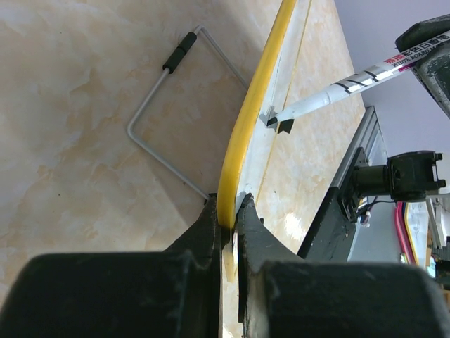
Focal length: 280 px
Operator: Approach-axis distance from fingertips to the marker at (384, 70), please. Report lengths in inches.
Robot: About 1.9 in, forward only.
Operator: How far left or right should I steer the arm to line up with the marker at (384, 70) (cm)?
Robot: About 8.0 cm to the right, I think.
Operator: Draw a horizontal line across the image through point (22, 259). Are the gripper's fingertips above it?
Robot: Yes.
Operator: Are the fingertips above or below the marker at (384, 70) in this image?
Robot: In the image, the fingertips are below the marker at (384, 70).
